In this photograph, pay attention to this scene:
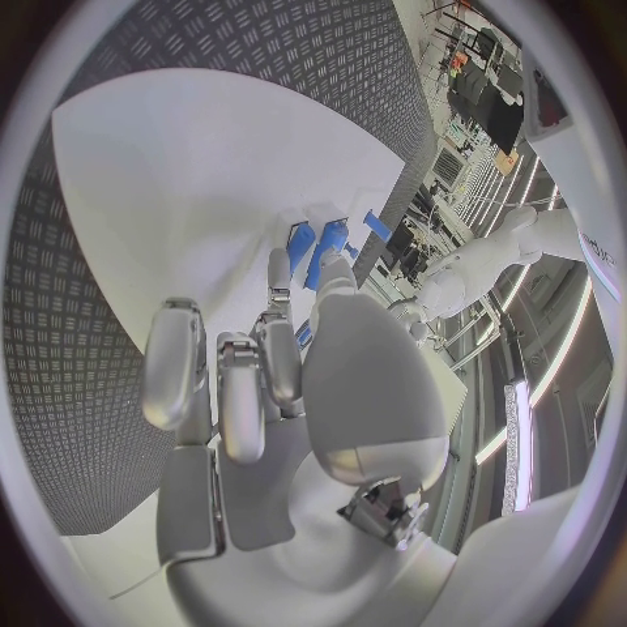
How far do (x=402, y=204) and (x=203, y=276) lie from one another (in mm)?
528

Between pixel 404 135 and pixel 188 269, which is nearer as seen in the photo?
pixel 188 269

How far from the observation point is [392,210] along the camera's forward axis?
375 mm

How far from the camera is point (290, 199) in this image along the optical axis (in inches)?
4.49

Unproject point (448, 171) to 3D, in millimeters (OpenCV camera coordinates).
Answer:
(1648, -1325, 1416)

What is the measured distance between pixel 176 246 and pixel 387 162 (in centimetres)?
25.1

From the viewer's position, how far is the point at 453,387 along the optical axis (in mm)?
952

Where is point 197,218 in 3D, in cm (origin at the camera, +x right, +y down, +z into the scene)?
(-5.4, -3.7, 7.2)

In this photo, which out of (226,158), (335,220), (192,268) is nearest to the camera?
(226,158)

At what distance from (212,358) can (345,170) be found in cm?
18.9

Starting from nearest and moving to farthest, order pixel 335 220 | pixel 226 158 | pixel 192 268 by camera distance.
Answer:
1. pixel 226 158
2. pixel 192 268
3. pixel 335 220

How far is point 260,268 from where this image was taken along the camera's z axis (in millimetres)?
135

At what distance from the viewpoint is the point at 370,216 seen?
0.23m

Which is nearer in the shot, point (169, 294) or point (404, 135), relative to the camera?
point (169, 294)

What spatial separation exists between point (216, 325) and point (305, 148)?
12.4 cm

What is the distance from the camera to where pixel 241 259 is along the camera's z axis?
0.369 ft

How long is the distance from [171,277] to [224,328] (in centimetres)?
7.0

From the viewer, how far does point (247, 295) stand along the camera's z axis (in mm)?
143

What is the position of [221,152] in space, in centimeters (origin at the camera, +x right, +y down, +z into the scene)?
(-3.9, -5.8, 6.1)

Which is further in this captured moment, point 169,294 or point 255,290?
point 255,290

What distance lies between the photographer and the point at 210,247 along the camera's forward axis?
8.8cm

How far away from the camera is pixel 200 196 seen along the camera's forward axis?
6.7cm

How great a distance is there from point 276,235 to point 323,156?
0.06 metres
